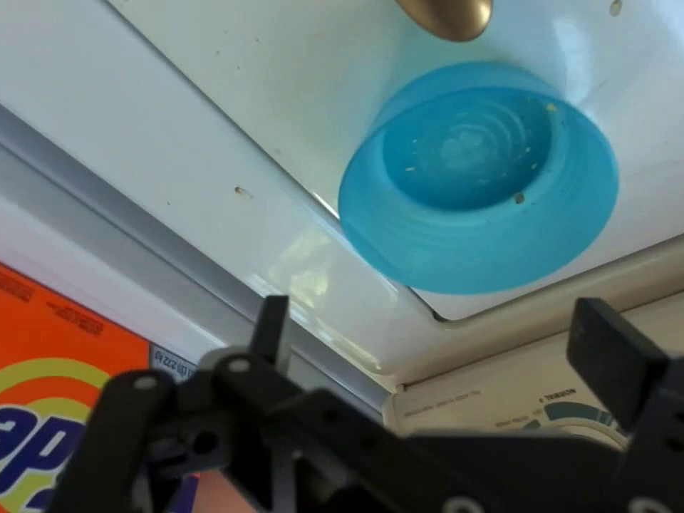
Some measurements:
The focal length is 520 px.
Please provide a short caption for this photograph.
Blue plastic bowl on a white appliance
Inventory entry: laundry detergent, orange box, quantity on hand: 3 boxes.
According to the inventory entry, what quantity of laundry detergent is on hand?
3 boxes
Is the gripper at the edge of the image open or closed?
The gripper is open, with its fingers spread apart.
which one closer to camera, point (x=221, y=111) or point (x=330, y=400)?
Point (x=330, y=400)
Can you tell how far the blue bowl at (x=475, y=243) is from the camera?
11.8 inches
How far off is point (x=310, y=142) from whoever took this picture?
10.7 inches
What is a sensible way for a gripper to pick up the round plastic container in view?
Grasp it gently by the rim
